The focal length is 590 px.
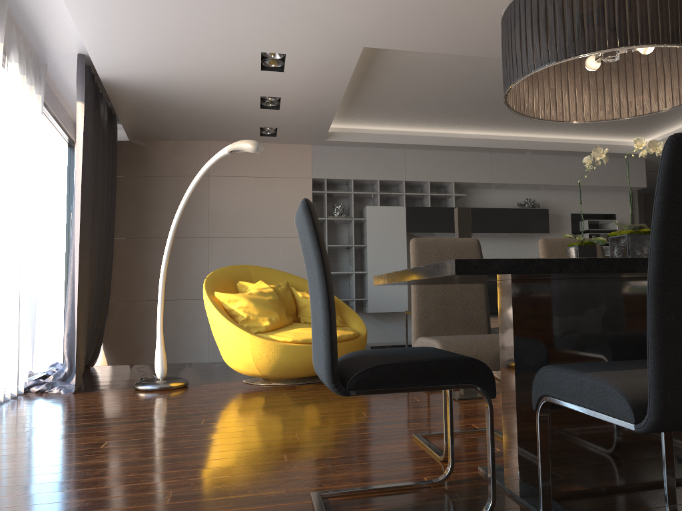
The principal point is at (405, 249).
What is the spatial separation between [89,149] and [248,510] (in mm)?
4079

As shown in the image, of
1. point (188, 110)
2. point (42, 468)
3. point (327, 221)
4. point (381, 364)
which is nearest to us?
point (381, 364)

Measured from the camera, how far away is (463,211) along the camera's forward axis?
156 inches

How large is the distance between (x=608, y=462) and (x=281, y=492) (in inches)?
44.5

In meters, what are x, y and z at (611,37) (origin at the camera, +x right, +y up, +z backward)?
(0.63, 0.65, -1.80)

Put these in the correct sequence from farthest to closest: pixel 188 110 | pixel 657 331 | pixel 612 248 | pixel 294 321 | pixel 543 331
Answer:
pixel 188 110 → pixel 294 321 → pixel 612 248 → pixel 543 331 → pixel 657 331

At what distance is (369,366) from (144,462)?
1397 millimetres

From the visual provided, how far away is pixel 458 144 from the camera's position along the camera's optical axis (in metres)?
7.18

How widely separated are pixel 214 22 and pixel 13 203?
1.89m

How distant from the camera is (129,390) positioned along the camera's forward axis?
4.51 meters

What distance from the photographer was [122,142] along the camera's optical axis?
6590 millimetres

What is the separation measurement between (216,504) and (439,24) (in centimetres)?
322

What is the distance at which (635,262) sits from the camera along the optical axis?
5.09 ft

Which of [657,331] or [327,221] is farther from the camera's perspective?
[327,221]

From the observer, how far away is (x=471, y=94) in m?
5.90

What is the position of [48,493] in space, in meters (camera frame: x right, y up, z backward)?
(-1.28, -0.87, -2.09)

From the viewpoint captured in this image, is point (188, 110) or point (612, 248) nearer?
point (612, 248)

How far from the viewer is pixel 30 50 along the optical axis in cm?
464

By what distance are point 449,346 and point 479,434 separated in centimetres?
70

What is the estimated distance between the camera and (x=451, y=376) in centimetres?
172

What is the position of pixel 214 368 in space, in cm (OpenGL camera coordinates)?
(-190, -119, -585)

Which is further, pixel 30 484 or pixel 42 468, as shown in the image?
pixel 42 468

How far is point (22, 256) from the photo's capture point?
4456mm
